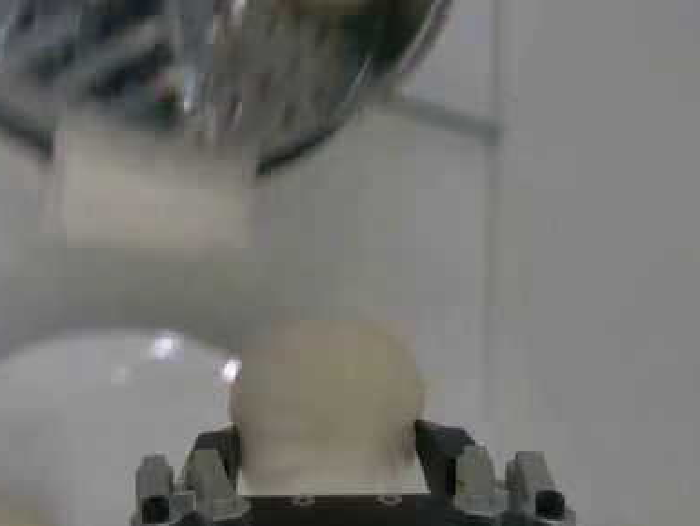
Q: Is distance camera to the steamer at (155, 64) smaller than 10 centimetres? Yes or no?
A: No
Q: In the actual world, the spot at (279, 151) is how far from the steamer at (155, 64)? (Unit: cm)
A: 7.9 centimetres
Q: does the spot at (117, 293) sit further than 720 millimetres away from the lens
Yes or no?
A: No
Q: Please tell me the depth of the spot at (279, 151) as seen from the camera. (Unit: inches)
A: 12.1 inches
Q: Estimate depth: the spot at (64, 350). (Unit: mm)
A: 376 millimetres
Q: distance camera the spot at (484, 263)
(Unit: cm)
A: 57.9 centimetres
